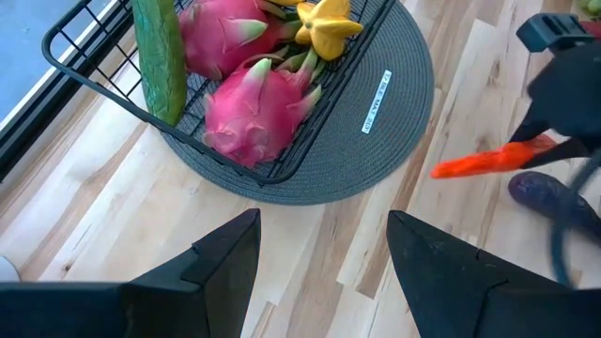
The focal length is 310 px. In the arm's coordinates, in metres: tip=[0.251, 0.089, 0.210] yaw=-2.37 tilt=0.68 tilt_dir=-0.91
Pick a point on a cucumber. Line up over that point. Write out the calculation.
Cucumber: at (155, 17)
Going straight down, the gripper lands at: (294, 257)
Offset right in the picture ≈ -0.131 m
Offset up in the picture ≈ 0.199 m
Picture right, in the arm's axes = (cos(yaw), sin(yaw)) = (cos(-2.37), sin(-2.37)) = (-0.717, -0.697)
Picture up, in the arm's axes = (-sin(yaw), cos(yaw)) = (0.697, -0.717)
Move = offset right × picture right + offset up × picture up = -0.131 × (-0.717, -0.697) + 0.199 × (0.697, -0.717) = (0.233, -0.051) m
New position = tip + move = (0.251, 0.089) + (0.233, -0.051) = (0.484, 0.038) m
Distance to move = √(0.233² + (-0.051)²) = 0.239 m
Lined up already (within 0.02 m)? 0.239 ≥ 0.02, so no
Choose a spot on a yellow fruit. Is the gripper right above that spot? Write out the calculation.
Yellow fruit: at (326, 29)
Going straight down, the gripper lands at: (294, 257)
Offset right in the picture ≈ 0.029 m
Offset up in the picture ≈ 0.233 m
Picture right, in the arm's axes = (cos(yaw), sin(yaw)) = (cos(-2.37), sin(-2.37)) = (-0.717, -0.697)
Picture up, in the arm's axes = (-sin(yaw), cos(yaw)) = (0.697, -0.717)
Move = offset right × picture right + offset up × picture up = 0.029 × (-0.717, -0.697) + 0.233 × (0.697, -0.717) = (0.142, -0.187) m
New position = tip + move = (0.251, 0.089) + (0.142, -0.187) = (0.393, -0.098) m
Distance to move = √(0.142² + (-0.187)²) = 0.235 m
Lined up (within 0.02 m)? 0.235 ≥ 0.02, so no
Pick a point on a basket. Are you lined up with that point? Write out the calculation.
Basket: at (97, 43)
Going straight down, the gripper lands at: (294, 257)
Offset right in the picture ≈ -0.242 m
Offset up in the picture ≈ 0.247 m
Picture right, in the arm's axes = (cos(yaw), sin(yaw)) = (cos(-2.37), sin(-2.37)) = (-0.717, -0.697)
Picture up, in the arm's axes = (-sin(yaw), cos(yaw)) = (0.697, -0.717)
Move = offset right × picture right + offset up × picture up = -0.242 × (-0.717, -0.697) + 0.247 × (0.697, -0.717) = (0.346, -0.008) m
New position = tip + move = (0.251, 0.089) + (0.346, -0.008) = (0.597, 0.081) m
Distance to move = √(0.346² + (-0.008)²) = 0.346 m
Lined up (within 0.02 m)? 0.346 ≥ 0.02, so no
